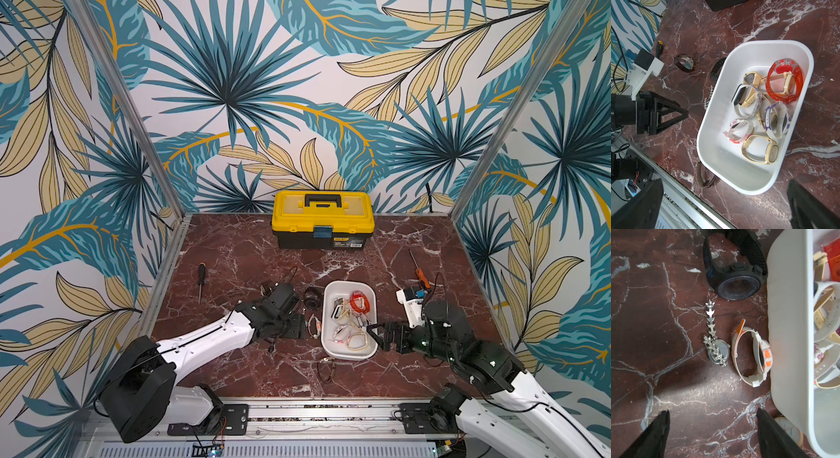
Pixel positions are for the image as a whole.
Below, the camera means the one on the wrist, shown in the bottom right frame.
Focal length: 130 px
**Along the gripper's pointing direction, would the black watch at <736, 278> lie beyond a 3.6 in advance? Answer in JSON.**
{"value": false}

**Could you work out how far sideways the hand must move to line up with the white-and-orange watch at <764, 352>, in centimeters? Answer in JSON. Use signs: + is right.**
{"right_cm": 5.4}

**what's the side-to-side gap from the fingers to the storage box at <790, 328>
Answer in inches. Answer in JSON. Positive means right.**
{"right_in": 2.9}

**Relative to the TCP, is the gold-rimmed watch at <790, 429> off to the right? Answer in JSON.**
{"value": true}

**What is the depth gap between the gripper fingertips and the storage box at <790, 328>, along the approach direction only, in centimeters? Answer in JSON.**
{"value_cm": 5.3}

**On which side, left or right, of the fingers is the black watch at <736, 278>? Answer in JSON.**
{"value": "right"}

